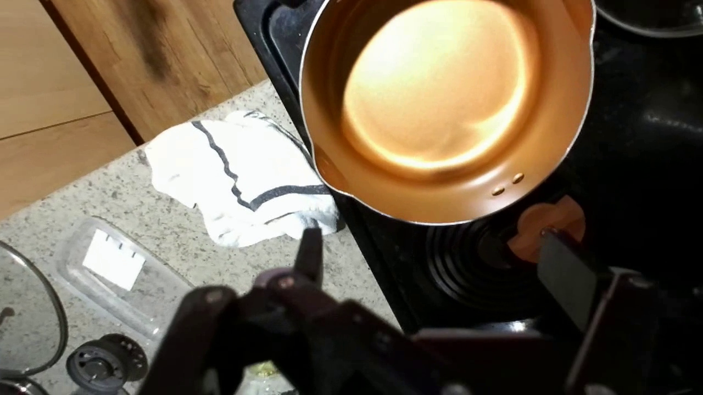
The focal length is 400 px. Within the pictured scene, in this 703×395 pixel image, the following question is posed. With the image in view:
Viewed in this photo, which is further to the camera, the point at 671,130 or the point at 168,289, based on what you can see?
the point at 168,289

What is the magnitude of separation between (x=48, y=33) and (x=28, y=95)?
0.307 metres

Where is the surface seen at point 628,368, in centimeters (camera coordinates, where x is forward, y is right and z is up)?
(7.7, 5.2, -3.2)

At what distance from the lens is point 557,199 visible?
329 millimetres

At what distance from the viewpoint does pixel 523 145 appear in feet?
1.351

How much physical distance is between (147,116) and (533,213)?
5.064ft

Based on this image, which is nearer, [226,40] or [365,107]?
[365,107]

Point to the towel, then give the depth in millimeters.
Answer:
[264, 169], 515 millimeters

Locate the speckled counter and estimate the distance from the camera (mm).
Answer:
[176, 228], 613 mm

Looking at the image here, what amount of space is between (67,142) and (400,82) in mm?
1221

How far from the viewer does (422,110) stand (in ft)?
1.502

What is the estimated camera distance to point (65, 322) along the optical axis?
68.5 cm

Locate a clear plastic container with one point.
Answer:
[126,274]

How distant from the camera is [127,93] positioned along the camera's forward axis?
149.5 cm

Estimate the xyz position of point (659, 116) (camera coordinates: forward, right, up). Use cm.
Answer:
(43.1, 32.6, 8.8)

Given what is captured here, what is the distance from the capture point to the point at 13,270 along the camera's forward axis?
65.1 centimetres

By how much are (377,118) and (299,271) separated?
14.27 inches

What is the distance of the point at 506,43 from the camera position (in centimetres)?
42.1

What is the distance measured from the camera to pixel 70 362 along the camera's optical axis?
0.669 metres

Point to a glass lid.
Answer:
(33, 312)

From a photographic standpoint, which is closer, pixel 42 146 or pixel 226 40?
pixel 42 146
